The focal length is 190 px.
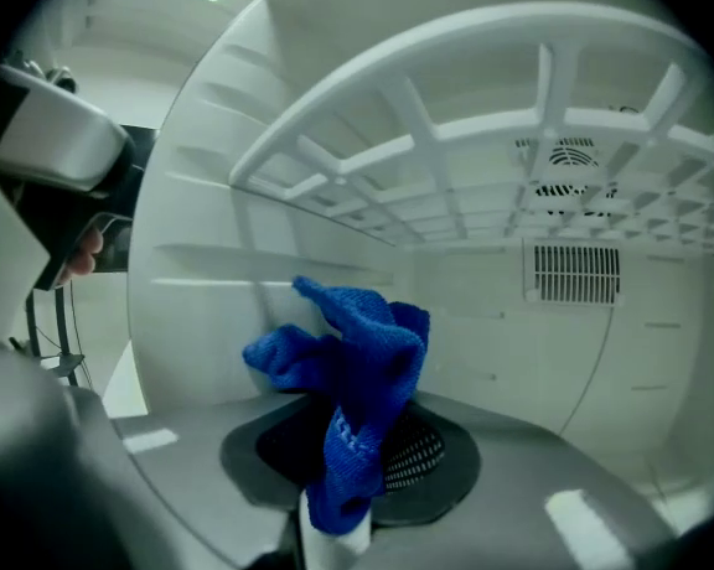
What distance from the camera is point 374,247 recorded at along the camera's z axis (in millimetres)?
153

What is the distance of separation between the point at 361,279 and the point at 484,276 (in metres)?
0.116

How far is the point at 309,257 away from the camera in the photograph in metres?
0.099

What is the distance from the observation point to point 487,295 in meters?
0.153

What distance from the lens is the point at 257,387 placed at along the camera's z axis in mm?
75

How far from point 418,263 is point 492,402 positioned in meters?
0.160

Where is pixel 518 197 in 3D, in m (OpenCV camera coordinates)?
(0.074, -0.041, 0.066)

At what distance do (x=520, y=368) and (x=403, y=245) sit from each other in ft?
0.544

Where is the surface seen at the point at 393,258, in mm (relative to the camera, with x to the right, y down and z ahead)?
(36, -26, 181)

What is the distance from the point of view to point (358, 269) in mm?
137

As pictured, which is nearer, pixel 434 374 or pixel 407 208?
pixel 407 208

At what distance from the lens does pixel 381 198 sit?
0.088m

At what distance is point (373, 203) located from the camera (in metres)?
0.091

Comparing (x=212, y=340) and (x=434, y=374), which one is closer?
(x=212, y=340)

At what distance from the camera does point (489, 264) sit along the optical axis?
0.153m

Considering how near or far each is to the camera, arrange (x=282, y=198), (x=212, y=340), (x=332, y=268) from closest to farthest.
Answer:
1. (x=212, y=340)
2. (x=282, y=198)
3. (x=332, y=268)

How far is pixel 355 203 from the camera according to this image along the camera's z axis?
9.7 centimetres

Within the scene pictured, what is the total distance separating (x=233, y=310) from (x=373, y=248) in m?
0.113

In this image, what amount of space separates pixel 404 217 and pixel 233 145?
0.098 metres

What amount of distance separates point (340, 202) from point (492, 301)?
15.5cm

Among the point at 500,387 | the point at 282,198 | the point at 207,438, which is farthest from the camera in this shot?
the point at 500,387

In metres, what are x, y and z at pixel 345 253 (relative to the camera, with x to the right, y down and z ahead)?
(-0.008, -0.021, 0.124)

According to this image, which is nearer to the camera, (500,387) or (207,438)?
(207,438)
